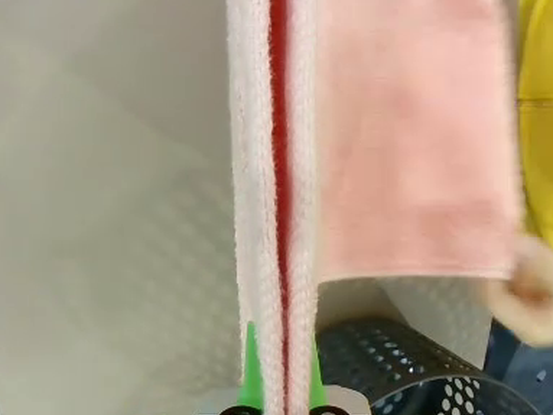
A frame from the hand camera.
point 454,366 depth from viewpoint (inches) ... 16.0
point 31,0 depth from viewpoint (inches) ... 17.5
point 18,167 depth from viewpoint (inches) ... 18.7
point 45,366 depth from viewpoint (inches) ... 20.4
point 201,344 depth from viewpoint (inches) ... 21.4
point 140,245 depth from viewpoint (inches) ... 20.1
